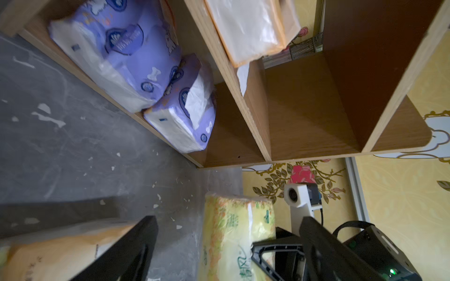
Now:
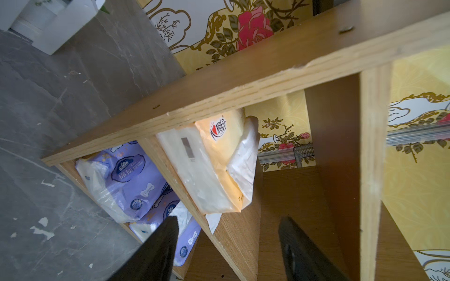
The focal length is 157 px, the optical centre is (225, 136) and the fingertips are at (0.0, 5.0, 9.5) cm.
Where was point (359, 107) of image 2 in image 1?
out of view
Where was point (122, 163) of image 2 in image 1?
[113, 36]
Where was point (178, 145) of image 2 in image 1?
out of view
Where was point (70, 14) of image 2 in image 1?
out of view
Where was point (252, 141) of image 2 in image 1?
out of view
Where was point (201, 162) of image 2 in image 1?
out of view
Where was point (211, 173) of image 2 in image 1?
out of view
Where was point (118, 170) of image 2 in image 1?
[110, 43]
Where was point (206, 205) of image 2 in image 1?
[242, 48]
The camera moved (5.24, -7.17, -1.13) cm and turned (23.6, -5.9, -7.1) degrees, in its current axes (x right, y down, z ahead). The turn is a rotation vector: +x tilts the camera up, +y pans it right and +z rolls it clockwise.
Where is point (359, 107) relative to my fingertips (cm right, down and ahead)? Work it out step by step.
Same point in image 1: out of view, so can't triangulate
Estimated depth: about 7.9 cm
Right of the camera: about 6.7 cm
Down from the camera: about -1.3 cm
From the fingertips = (right, down, depth) - fingertips = (6.7, -1.3, 7.9) - (0.0, 5.0, 9.5) = (6.7, -6.3, -1.6) cm
Is that point where the fingertips would close? no
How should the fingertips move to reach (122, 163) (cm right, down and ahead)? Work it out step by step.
Same point in image 1: (113, 36)
Lens distortion: small, but non-square pixels can throw off triangulation
Estimated depth: about 21.7 cm
Right of the camera: about -14.2 cm
Down from the camera: about 3.5 cm
From the fingertips = (right, down, depth) - fingertips = (-14.2, 3.5, 21.7) - (0.0, 5.0, 9.5) = (-14.2, -1.5, 12.2) cm
Is that point where the fingertips would close? no
